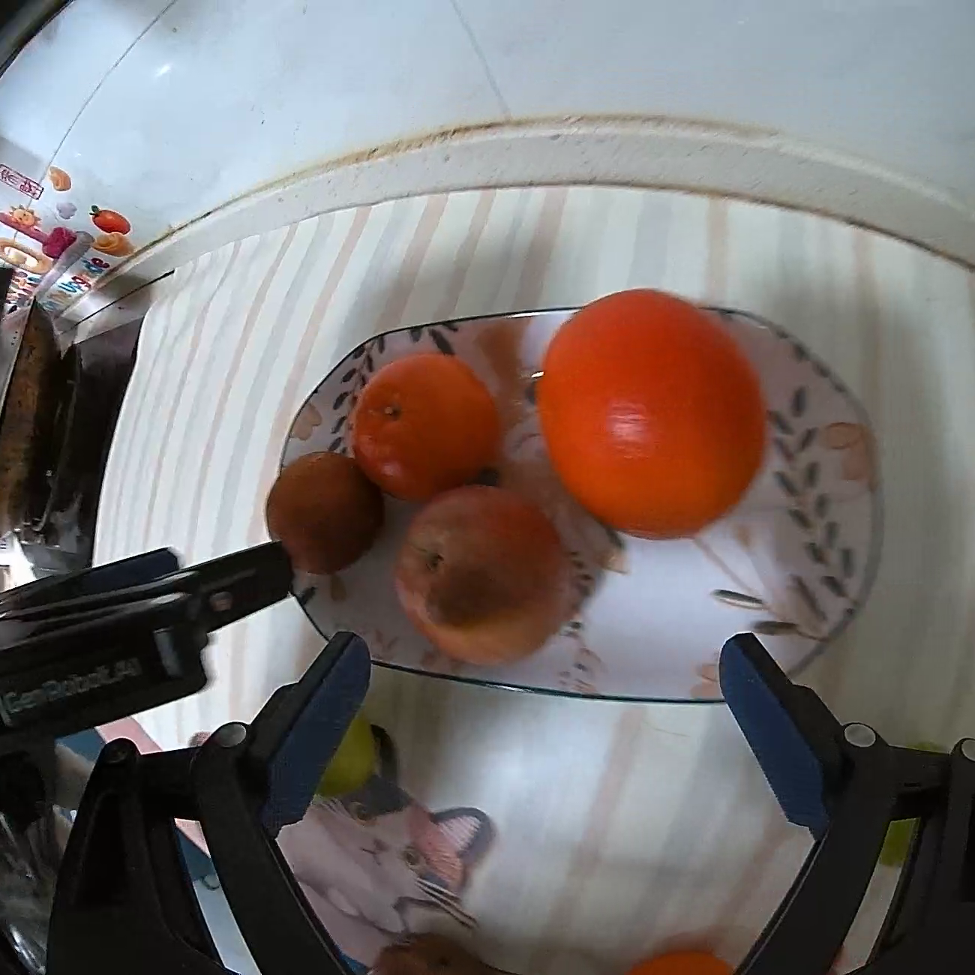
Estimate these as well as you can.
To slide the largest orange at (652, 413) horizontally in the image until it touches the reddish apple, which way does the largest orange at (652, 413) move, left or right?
left
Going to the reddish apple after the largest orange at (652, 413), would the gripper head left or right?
left
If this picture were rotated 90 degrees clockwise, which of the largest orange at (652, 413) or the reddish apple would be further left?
the reddish apple
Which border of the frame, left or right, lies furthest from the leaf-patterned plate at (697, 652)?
left
